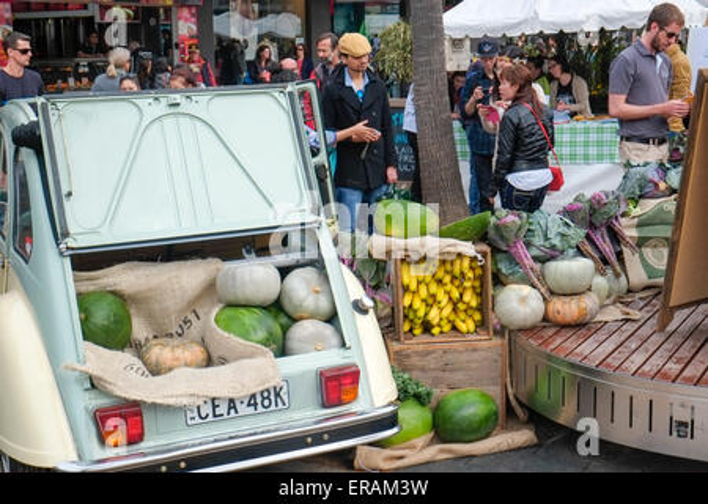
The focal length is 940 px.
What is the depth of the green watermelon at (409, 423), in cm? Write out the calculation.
Edges: (381, 445), (430, 409)
True span ≈ 34.3 cm
Span in the image = √((430 - 381)² + (445 - 409)²) = 61 px
Distance = focal length · true span / span in the image = 940 · 34.3 / 61 = 528.6 cm
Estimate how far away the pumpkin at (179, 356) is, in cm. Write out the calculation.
Edges: (141, 360), (206, 348)
True span ≈ 31.2 cm
Span in the image = √((206 - 141)² + (360 - 348)²) = 66 px
Distance = focal length · true span / span in the image = 940 · 31.2 / 66 = 444.4 cm
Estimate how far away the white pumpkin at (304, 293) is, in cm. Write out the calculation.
Edges: (279, 297), (333, 297)
True span ≈ 27.3 cm
Span in the image = 333 - 279 = 54 px
Distance = focal length · true span / span in the image = 940 · 27.3 / 54 = 475.2 cm
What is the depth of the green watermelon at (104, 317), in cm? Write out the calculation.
Edges: (105, 290), (105, 348)
True span ≈ 27.7 cm
Span in the image = 348 - 290 = 58 px
Distance = focal length · true span / span in the image = 940 · 27.7 / 58 = 448.9 cm
